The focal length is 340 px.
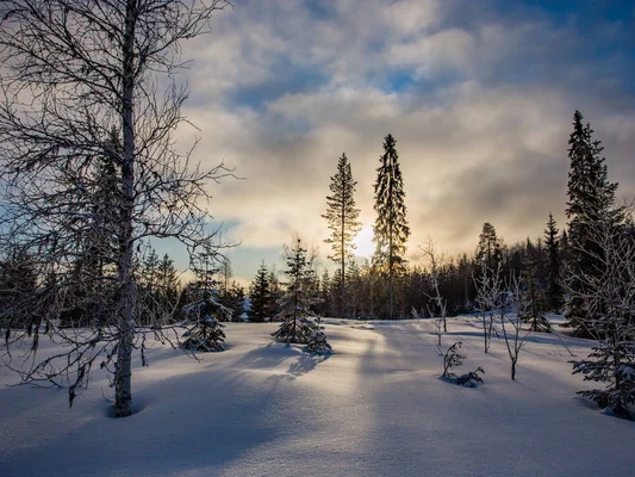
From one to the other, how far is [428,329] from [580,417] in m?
15.4

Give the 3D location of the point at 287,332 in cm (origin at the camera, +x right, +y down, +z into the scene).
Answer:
(-129, 414, 1496)

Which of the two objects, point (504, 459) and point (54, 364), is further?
point (54, 364)

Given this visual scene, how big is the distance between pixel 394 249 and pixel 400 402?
23.5 meters

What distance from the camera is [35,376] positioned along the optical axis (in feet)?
25.5

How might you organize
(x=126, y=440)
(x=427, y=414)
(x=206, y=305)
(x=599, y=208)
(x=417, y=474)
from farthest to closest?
(x=206, y=305) > (x=599, y=208) > (x=427, y=414) > (x=126, y=440) > (x=417, y=474)

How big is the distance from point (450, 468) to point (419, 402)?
2.48 meters

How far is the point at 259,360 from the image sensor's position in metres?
10.2

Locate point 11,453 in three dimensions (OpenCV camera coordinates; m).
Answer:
(-3.77, 2.66, 4.28)

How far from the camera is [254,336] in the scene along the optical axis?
1635cm

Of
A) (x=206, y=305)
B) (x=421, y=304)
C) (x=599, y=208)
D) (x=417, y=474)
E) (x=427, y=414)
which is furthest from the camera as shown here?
(x=421, y=304)

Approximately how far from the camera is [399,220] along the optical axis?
2964cm

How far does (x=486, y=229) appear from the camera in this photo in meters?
53.2

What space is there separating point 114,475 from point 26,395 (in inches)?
137

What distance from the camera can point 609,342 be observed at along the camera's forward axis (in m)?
7.01

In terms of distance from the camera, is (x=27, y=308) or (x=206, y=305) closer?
(x=27, y=308)

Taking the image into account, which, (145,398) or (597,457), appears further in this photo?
(145,398)

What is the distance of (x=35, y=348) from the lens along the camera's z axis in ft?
15.5

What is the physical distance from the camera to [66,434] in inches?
186

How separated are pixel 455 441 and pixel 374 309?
180 ft

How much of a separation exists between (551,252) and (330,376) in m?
34.2

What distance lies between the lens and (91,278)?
4971 millimetres

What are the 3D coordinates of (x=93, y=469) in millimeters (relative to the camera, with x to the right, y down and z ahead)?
(-2589, 2676, 3995)
